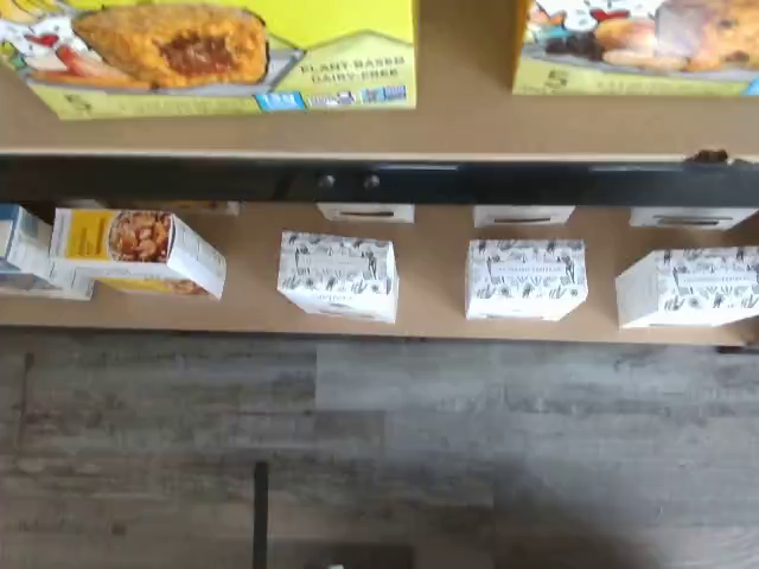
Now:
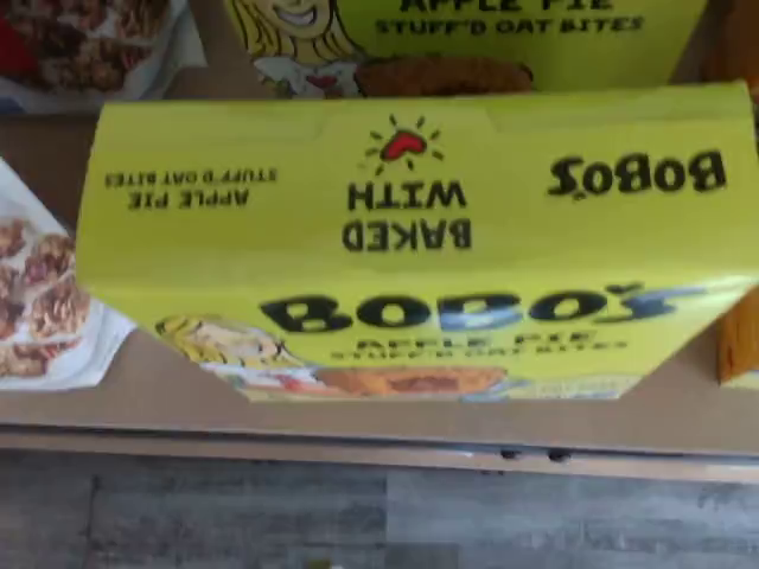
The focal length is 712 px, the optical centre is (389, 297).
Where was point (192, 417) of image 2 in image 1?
[6, 138]
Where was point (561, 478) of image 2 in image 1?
[482, 346]
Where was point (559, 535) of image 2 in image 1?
[480, 399]
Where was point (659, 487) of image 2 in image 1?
[577, 354]
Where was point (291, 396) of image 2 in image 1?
[88, 98]
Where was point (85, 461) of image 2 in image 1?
[18, 338]
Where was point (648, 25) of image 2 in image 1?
out of view
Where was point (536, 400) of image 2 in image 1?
[339, 112]
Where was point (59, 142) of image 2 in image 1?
out of view
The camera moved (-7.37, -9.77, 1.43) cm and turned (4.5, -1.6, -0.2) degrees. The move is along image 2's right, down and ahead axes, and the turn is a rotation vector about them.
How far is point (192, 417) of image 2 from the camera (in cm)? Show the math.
Same point in image 1: (6, 138)
Lens distortion: small
Corrected for the turn = (6, 138) rotated by (-4.5, 1.6, 0.2) degrees = (37, 196)
Shift in y = 196 - 417 = -221 px
Pixels from centre = 196 - 297 = -101 px
Depth = (focal length · move down - pixels from centre · move ahead) / shift = (712 · (-9.77) - (-101) · 1.43) / (-221) = (-6956.24 - (-144.43)) / (-221) = -6811.81 / (-221) = 30.8 cm
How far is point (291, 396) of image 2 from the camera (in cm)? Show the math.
Same point in image 1: (88, 98)
Lens distortion: small
Corrected for the turn = (88, 98) rotated by (-4.5, 1.6, 0.2) degrees = (117, 158)
Shift in y = 158 - 396 = -238 px
Pixels from centre = 158 - 297 = -139 px
Depth = (focal length · move down - pixels from centre · move ahead) / shift = (712 · (-9.77) - (-139) · 1.43) / (-238) = (-6956.24 - (-198.77)) / (-238) = -6757.47 / (-238) = 28.4 cm
